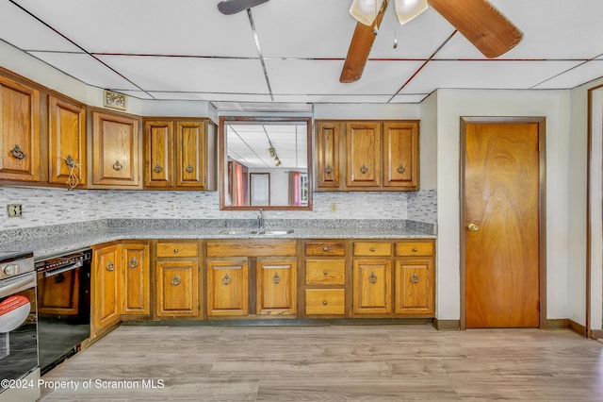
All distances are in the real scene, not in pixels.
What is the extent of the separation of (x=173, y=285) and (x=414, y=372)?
7.02 ft

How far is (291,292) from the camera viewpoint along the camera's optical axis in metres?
2.76

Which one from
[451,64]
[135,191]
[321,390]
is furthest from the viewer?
[135,191]

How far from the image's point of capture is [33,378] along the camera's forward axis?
1735mm

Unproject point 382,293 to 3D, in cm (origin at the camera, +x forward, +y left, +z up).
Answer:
(276, -76, -87)

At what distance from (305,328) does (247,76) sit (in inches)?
91.1

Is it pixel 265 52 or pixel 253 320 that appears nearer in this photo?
pixel 265 52

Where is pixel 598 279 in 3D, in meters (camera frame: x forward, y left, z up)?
(2.53, -2.59, -0.68)

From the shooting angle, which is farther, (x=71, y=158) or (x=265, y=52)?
(x=71, y=158)

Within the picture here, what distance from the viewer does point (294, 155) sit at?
17.0ft

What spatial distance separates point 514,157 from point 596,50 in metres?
0.93

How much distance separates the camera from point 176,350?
2.34 m

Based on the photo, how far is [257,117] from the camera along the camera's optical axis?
3375 mm

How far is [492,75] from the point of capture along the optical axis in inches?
95.1

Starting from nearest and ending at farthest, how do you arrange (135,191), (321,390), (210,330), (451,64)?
1. (321,390)
2. (451,64)
3. (210,330)
4. (135,191)

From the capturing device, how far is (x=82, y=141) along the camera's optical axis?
255cm

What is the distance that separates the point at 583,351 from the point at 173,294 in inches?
137

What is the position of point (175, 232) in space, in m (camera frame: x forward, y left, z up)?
(2.96, 1.28, -0.32)

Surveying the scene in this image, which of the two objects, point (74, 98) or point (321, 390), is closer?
point (321, 390)

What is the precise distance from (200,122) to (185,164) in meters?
0.46

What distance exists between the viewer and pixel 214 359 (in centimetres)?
222

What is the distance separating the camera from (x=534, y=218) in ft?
8.84

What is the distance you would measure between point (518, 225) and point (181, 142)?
3.35 meters
